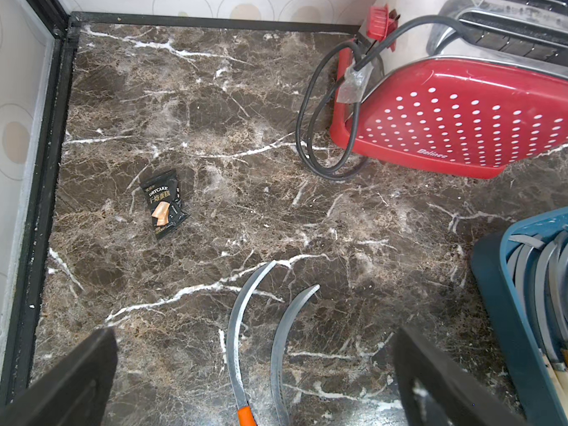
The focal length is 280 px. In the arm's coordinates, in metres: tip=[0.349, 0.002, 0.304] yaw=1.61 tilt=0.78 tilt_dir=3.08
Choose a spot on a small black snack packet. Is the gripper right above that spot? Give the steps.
Small black snack packet: pixel (163, 205)
Where the gripper would land: (235, 295)
Offset right in the picture ≈ -0.097 m
Offset up in the picture ≈ 0.109 m
Picture right, in the arm's axes = (cos(yaw), sin(yaw)) = (cos(1.61), sin(1.61)) = (-0.039, 0.999)
Picture up, in the arm's axes = (-sin(yaw), cos(yaw)) = (-0.999, -0.039)
Move = offset right * picture right + offset up * picture up = -0.097 * (-0.039, 0.999) + 0.109 * (-0.999, -0.039) = (-0.105, -0.101) m
Target = tip + move = (0.349, 0.002) + (-0.105, -0.101) = (0.244, -0.099) m
Length of the move = sqrt((-0.105)^2 + (-0.101)^2) = 0.146 m
Lined up (within 0.02 m)? 0.146 >= 0.02, so no
